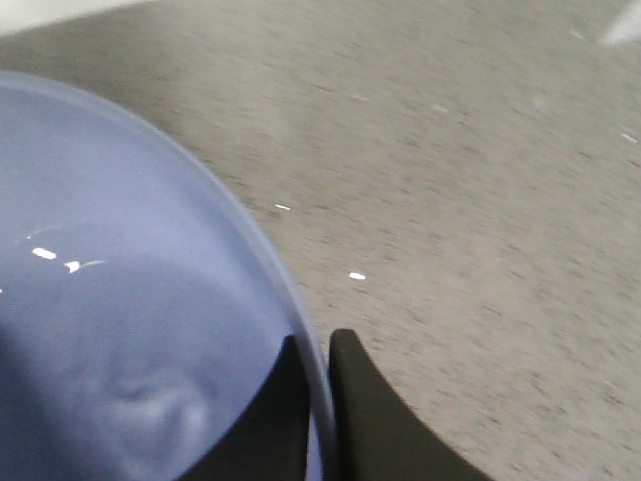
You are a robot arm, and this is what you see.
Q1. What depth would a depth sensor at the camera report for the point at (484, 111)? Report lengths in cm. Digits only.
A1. 33.3

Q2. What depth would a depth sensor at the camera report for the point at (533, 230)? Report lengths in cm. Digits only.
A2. 31.1

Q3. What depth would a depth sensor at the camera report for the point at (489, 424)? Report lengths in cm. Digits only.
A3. 28.8

